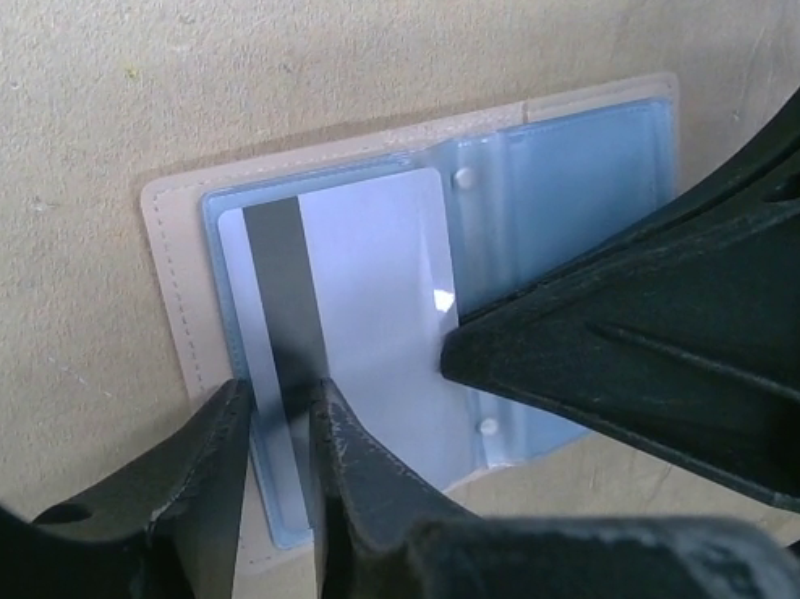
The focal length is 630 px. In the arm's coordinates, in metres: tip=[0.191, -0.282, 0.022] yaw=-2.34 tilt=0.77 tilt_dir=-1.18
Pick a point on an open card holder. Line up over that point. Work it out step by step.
Open card holder: at (175, 282)
Where the gripper would land: (266, 382)
Error right in the picture ≈ -0.022 m
Error up in the picture ≈ 0.026 m
Picture right, in the arm's axes = (cos(yaw), sin(yaw)) = (cos(-2.34), sin(-2.34)) = (-0.696, -0.718)
Picture up, in the arm's axes = (-sin(yaw), cos(yaw)) = (0.718, -0.696)
Move = error right × picture right + error up × picture up = -0.022 × (-0.696, -0.718) + 0.026 × (0.718, -0.696) = (0.034, -0.002) m
Target = tip + move = (0.191, -0.282) + (0.034, -0.002) = (0.225, -0.284) m
Distance to move = √(0.034² + (-0.002)²) = 0.034 m
Lined up before moving (within 0.02 m)? 0.034 ≥ 0.02, so no
